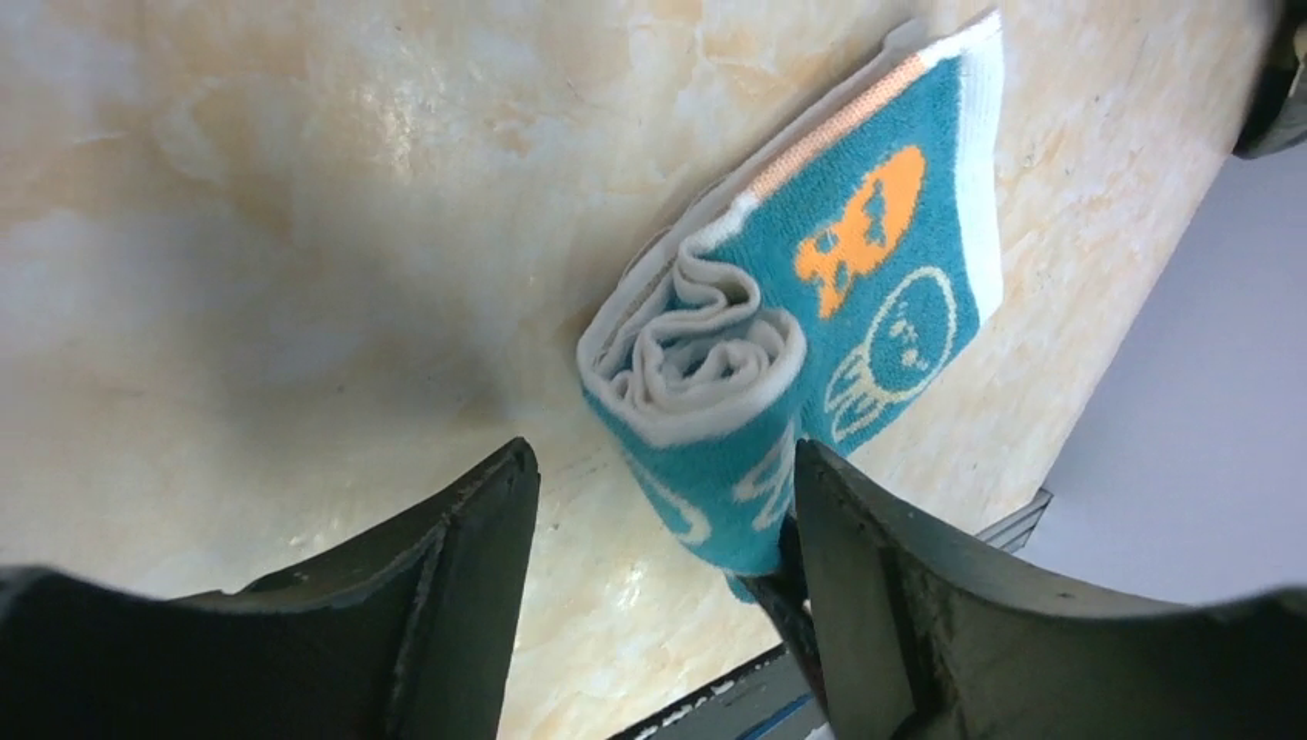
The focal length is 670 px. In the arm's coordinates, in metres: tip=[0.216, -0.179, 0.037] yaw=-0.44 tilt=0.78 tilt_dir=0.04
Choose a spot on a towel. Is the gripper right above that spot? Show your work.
Towel: pixel (833, 222)
Spot straight below the gripper: (664, 456)
Gap right in the picture ≈ 0.071 m
Gap up in the picture ≈ 0.035 m
Picture right, in the arm's axes = (cos(yaw), sin(yaw)) = (cos(-0.44), sin(-0.44)) = (0.905, -0.426)
Picture up, in the arm's axes = (-sin(yaw), cos(yaw)) = (0.426, 0.905)
Move = gap right × picture right + gap up × picture up = 0.071 × (0.905, -0.426) + 0.035 × (0.426, 0.905) = (0.079, 0.001) m
Goal = tip + move = (0.216, -0.179) + (0.079, 0.001) = (0.295, -0.178) m
Distance to move = √(0.079² + 0.001²) = 0.079 m
Lined up (within 0.02 m)? 0.079 ≥ 0.02, so no
